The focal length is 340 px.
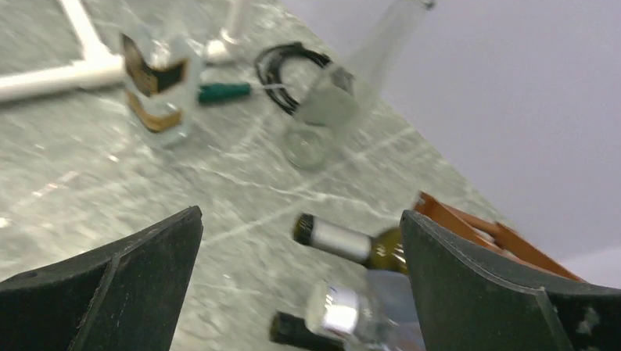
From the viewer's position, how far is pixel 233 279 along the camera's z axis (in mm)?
413

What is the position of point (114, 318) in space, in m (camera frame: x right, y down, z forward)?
(-0.050, 0.036, 0.086)

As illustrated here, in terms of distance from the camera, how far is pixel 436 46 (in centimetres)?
56.6

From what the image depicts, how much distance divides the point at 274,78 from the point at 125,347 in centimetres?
52.4

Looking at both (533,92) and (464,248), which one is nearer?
(464,248)

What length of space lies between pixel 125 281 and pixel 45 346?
0.026 metres

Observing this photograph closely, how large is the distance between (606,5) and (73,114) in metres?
0.683

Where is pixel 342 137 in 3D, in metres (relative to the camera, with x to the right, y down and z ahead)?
(0.046, -0.053, 0.477)

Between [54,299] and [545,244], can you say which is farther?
[545,244]

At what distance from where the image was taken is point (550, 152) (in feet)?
1.811

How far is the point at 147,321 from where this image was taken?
103 mm

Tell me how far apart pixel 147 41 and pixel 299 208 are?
0.286 meters

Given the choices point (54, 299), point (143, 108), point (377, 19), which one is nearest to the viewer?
point (54, 299)

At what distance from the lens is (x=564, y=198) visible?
579mm

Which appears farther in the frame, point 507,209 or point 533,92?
point 507,209

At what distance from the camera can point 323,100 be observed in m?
0.426

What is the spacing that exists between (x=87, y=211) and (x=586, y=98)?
678 mm

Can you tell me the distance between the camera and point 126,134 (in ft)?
1.439

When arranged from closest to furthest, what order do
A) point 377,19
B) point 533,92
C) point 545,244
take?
point 533,92 < point 377,19 < point 545,244

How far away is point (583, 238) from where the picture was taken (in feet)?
1.959

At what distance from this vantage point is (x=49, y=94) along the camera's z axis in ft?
1.385

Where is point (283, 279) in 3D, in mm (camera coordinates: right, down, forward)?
(-35, 134, 437)

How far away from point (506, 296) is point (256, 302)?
382mm
